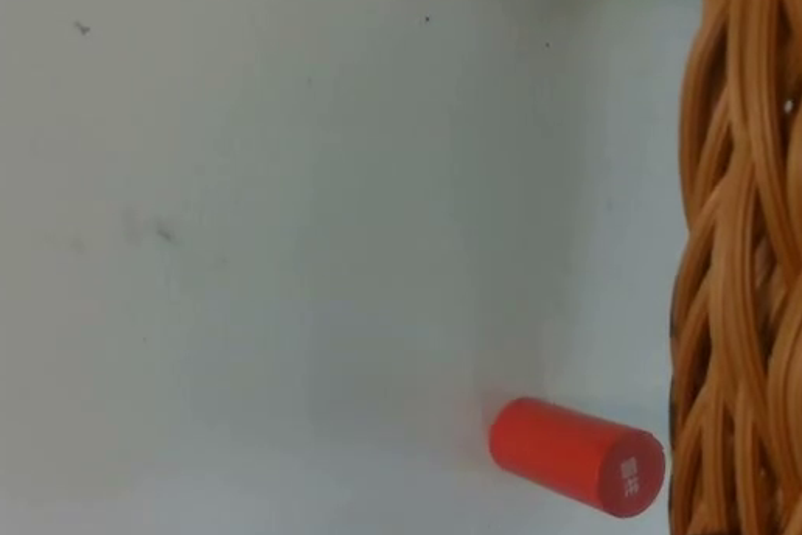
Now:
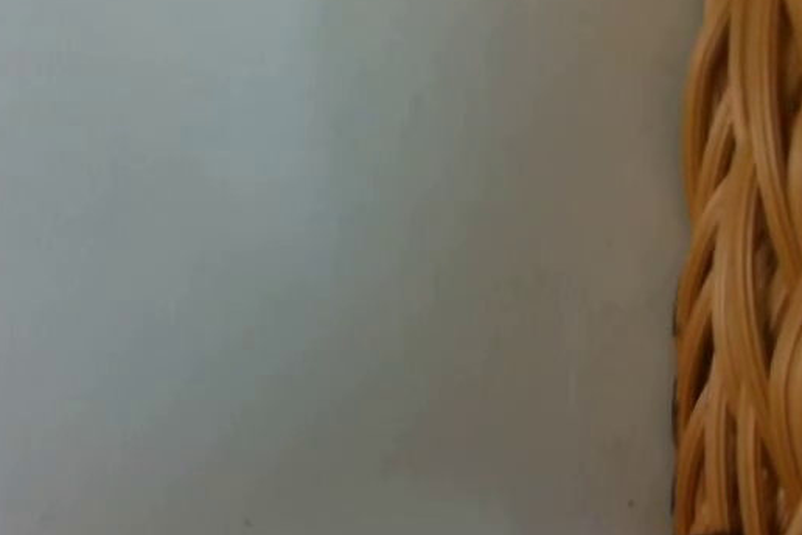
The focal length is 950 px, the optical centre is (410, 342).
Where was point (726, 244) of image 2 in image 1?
moved
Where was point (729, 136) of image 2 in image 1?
moved
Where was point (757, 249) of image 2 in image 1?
moved
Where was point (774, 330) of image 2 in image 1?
moved
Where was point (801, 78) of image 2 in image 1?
moved
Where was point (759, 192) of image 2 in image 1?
moved
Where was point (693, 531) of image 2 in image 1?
on the gripper
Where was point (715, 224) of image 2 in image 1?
moved
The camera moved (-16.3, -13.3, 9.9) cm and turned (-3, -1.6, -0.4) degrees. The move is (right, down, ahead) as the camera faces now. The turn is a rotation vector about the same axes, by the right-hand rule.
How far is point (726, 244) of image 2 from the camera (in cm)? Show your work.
In image 1: it moved, so can't triangulate
Depth ≈ 10.7 cm
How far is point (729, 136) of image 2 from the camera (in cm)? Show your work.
In image 1: it moved, so can't triangulate
Depth ≈ 11.2 cm
